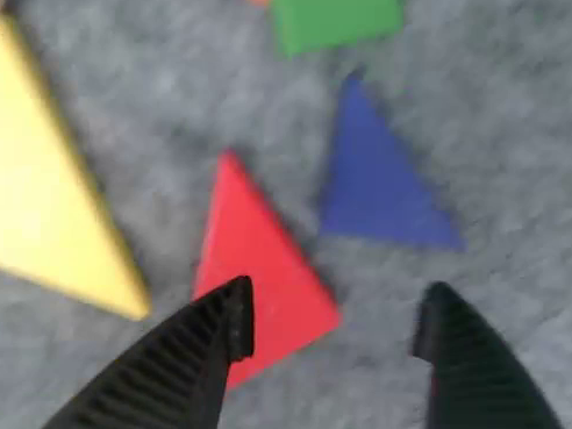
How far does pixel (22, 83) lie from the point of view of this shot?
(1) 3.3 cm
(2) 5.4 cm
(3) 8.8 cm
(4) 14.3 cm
(4)

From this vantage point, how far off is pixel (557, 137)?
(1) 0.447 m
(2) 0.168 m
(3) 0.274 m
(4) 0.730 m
(2)

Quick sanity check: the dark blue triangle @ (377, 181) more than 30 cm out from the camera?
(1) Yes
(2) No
(2)

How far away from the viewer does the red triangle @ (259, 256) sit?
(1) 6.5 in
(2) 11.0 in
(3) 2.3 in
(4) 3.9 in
(1)

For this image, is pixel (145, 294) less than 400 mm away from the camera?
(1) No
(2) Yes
(2)

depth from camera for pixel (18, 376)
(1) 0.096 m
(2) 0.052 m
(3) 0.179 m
(3)

